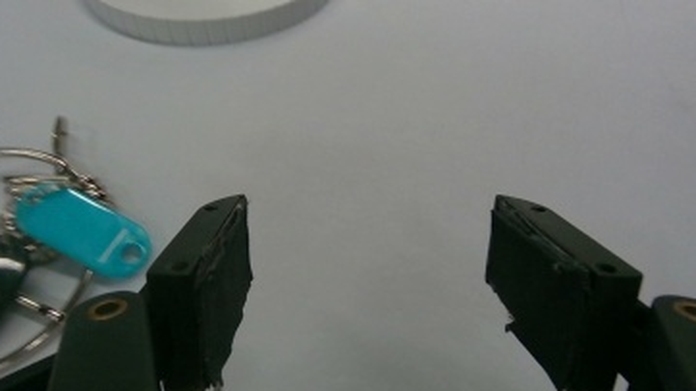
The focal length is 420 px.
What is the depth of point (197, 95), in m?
0.21
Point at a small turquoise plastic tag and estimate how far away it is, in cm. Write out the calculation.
Pixel: (62, 218)
Endpoints: (68, 257), (97, 203)
Apparent size = √((97 - 68)² + (257 - 203)²) = 61 px
Actual size ≈ 2.2 cm
Depth = focal length · actual size / apparent size = 420 · 2.2 / 61 = 15.1 cm
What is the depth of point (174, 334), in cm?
6.8
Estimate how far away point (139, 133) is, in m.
0.20
